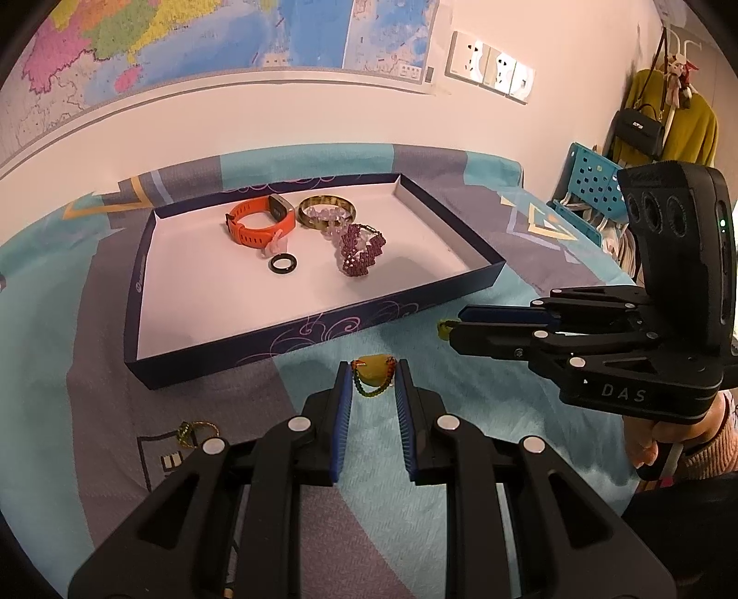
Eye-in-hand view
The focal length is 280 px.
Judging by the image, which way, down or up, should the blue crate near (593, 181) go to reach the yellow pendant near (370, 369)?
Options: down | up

down

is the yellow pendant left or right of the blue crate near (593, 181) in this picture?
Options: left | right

left

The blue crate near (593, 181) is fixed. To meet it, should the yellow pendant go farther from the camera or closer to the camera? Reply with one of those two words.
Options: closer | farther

farther

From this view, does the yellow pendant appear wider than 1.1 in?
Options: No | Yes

No

